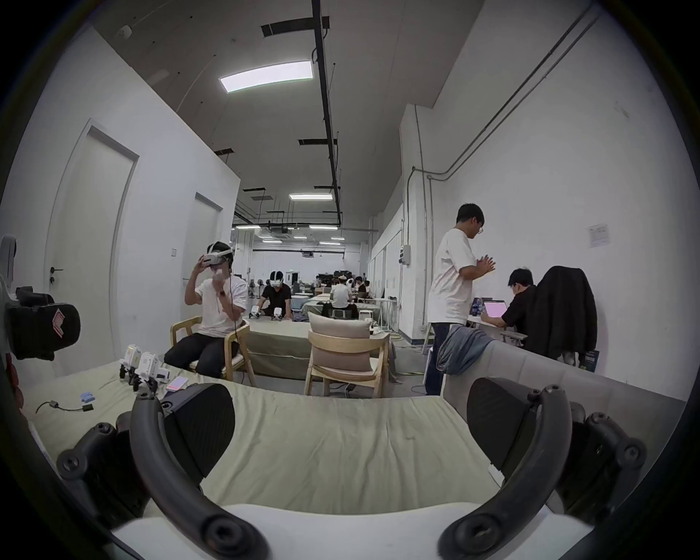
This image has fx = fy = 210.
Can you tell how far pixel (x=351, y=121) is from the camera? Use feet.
14.5 feet
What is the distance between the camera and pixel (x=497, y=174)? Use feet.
6.6 feet
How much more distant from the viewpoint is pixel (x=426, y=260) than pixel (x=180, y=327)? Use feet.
7.7 feet
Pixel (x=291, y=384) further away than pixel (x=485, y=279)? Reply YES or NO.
NO
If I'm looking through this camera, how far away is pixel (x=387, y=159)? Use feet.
19.9 feet
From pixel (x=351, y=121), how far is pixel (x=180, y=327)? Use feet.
18.7 feet
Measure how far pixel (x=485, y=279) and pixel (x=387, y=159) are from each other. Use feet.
17.9 feet
